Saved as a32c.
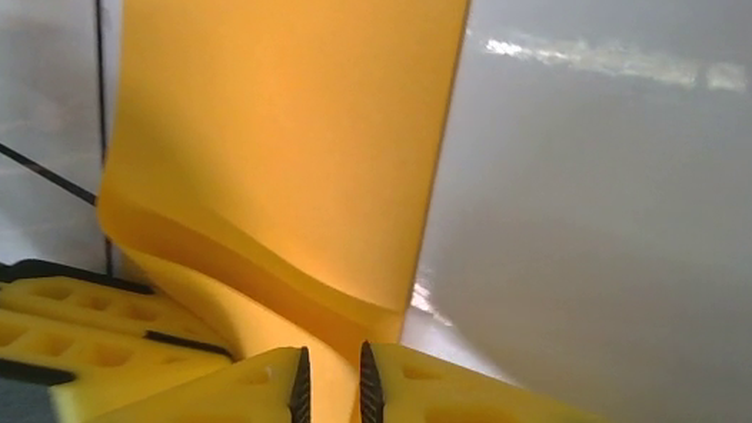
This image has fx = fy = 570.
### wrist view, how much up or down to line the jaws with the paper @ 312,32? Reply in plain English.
The paper @ 312,32 is 1.9 in up.

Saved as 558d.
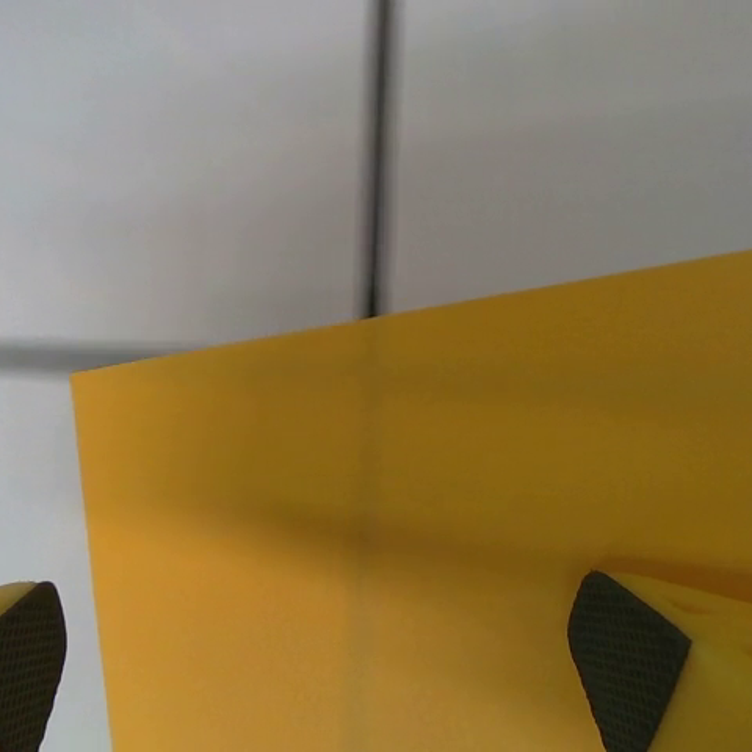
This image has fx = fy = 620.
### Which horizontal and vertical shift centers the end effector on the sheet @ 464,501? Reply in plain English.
Go 0.9 in to the right and 0.4 in up.

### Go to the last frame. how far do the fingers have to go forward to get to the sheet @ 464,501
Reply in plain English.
0.5 in forward.

